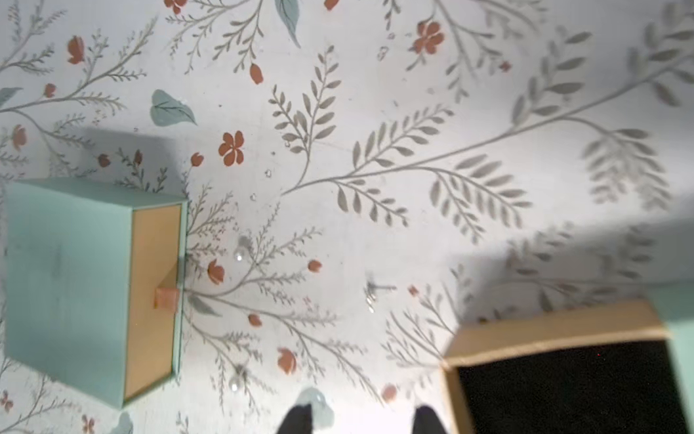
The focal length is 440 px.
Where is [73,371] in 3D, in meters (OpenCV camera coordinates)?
(-0.133, 0.069, 0.228)

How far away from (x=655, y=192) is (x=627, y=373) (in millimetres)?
57

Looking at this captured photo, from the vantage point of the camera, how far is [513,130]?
6.36 inches

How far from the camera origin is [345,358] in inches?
8.03

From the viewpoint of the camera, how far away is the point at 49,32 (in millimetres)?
264

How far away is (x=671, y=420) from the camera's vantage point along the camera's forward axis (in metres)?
0.133

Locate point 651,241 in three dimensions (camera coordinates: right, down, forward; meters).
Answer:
(0.104, 0.008, 0.147)

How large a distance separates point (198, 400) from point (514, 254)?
0.178 meters

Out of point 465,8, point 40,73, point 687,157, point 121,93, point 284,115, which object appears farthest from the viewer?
point 40,73

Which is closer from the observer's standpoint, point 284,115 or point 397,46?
point 397,46

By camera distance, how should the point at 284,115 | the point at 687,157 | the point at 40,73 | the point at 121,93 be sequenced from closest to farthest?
the point at 687,157 < the point at 284,115 < the point at 121,93 < the point at 40,73

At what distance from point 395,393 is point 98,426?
195mm

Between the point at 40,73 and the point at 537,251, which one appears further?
the point at 40,73

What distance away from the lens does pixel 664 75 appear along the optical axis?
0.139 m

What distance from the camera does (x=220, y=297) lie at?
0.755ft

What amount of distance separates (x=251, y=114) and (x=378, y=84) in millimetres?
65

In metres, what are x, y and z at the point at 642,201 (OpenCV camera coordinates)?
(0.102, -0.005, 0.147)

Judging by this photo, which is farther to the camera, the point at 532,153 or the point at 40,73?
the point at 40,73

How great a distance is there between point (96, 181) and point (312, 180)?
138 millimetres

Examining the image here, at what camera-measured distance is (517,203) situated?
0.164m

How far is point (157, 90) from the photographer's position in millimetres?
233

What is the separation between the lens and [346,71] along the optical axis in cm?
18.7

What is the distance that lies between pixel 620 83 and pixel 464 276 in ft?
0.282
